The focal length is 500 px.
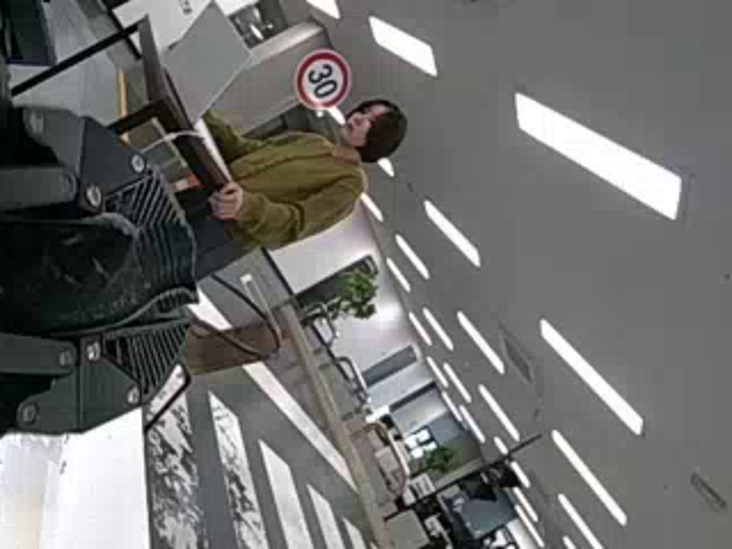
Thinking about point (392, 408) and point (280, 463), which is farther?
point (392, 408)

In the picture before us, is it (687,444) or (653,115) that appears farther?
(687,444)

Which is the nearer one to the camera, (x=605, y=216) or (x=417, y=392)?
(x=605, y=216)

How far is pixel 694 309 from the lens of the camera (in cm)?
276.7

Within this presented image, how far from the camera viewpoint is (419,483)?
7637mm

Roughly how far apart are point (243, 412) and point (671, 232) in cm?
308.7

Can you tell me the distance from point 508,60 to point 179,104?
2548 mm

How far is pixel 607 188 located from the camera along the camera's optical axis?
2.953m

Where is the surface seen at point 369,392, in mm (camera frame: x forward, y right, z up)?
(7844, 45, -1857)

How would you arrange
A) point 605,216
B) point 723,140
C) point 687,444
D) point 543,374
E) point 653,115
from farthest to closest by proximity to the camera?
point 543,374, point 687,444, point 605,216, point 653,115, point 723,140

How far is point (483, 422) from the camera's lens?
7.799 metres

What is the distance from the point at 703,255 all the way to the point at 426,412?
19.053 feet

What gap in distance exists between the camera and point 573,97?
2832 millimetres

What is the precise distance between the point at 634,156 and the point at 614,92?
33.9 cm

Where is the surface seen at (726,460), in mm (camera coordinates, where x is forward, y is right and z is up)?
(3228, 2300, -1194)

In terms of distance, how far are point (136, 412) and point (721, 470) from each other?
3897 mm

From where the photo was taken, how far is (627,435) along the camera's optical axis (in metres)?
4.415

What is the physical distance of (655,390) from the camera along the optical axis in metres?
3.606

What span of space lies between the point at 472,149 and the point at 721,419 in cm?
271.8

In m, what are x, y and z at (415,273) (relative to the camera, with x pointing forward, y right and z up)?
(7.737, 0.751, 0.018)

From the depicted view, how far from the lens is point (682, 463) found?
12.376 ft

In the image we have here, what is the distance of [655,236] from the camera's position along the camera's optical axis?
277.2cm

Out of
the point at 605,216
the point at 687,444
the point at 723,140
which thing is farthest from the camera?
the point at 687,444
